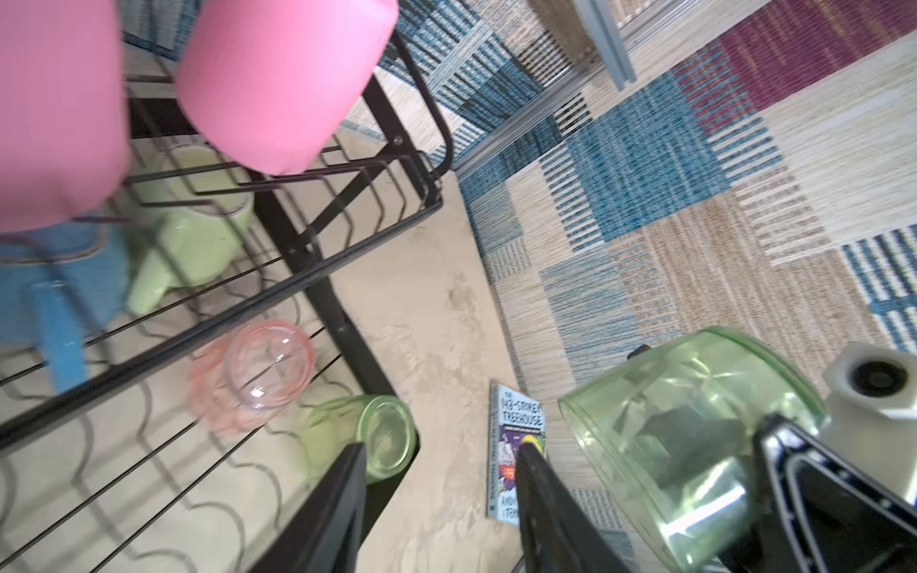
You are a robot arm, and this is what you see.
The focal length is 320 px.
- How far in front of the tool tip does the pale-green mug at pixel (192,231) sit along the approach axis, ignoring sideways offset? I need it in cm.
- 14.9 centimetres
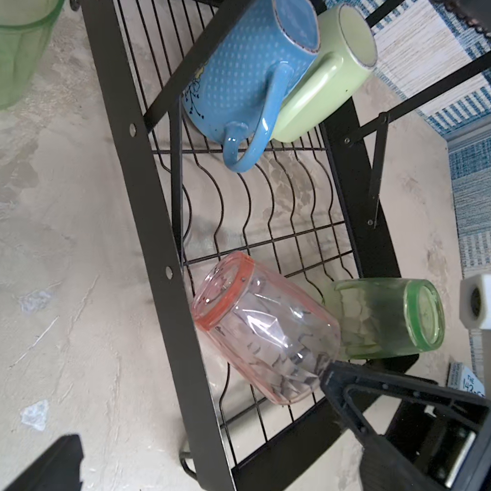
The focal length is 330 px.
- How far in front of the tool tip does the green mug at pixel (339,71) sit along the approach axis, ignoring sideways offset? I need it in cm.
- 25.6 centimetres
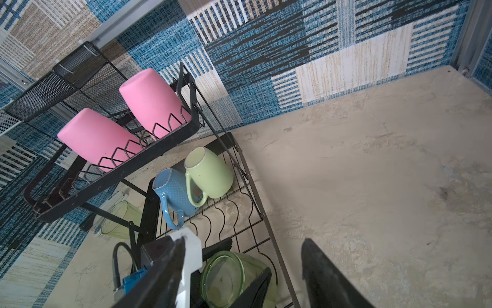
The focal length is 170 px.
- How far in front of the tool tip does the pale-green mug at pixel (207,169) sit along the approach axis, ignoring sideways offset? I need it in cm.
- 25.5 centimetres
